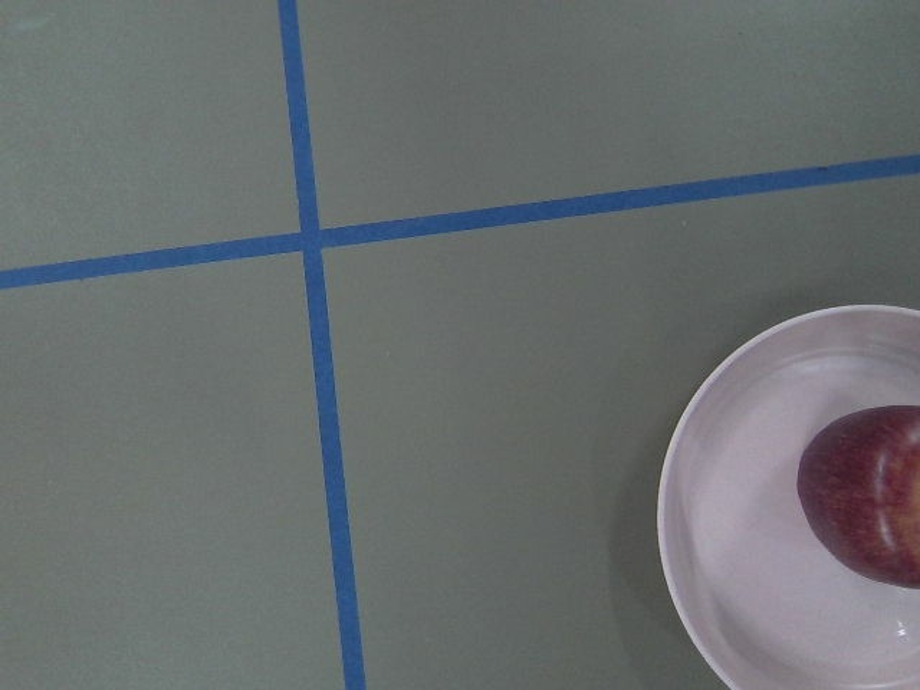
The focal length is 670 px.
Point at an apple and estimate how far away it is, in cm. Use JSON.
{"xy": [860, 463], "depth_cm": 27.5}
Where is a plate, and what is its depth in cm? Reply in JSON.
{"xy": [778, 617], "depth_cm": 31.9}
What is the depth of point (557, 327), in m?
0.343
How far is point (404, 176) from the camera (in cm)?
35.4
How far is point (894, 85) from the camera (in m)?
0.347
